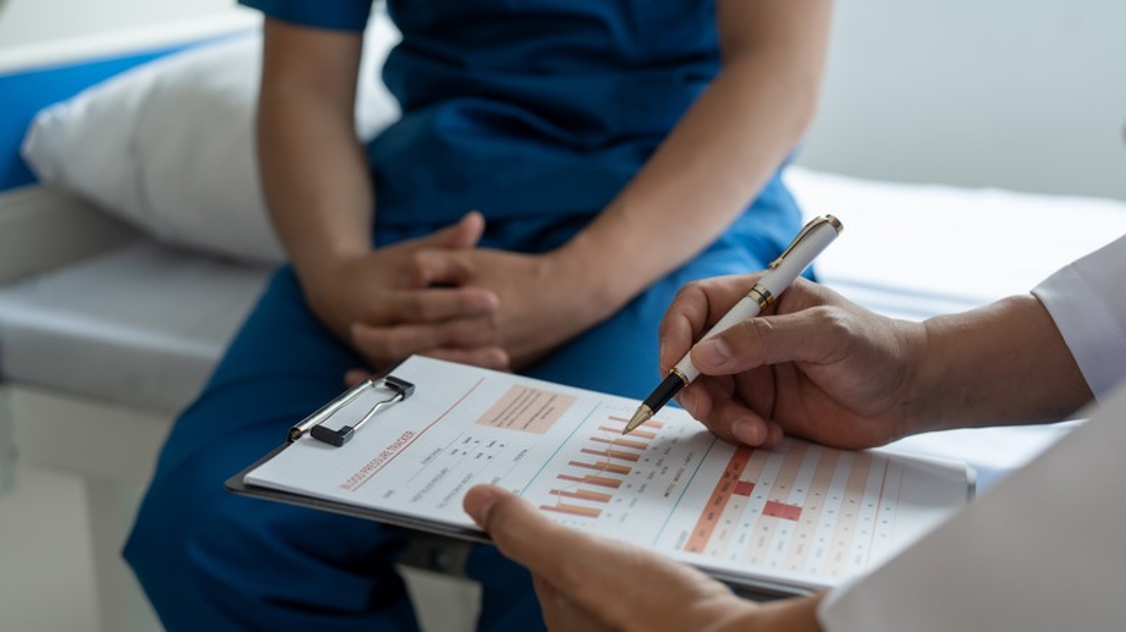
Operator: how long is the clipboard at <589, 472> actually, not in the image
No need to be exact. Don't use digits.
Robot: thirty-two centimetres
Operator: width of the silver pen at <747, 308>? No need to be exact. Don't use digits.
Robot: one centimetre
Operator: What is the Euclidean distance between the silver pen at <747, 308> and the gold pen clip at <806, 234>? No need to be exact. Don't use digits.
Robot: five centimetres
Operator: Distance from the clipboard at <589, 472> to the metal clip on clipboard at <345, 400>? No need to be exact. Don't use digits.
Robot: twelve centimetres
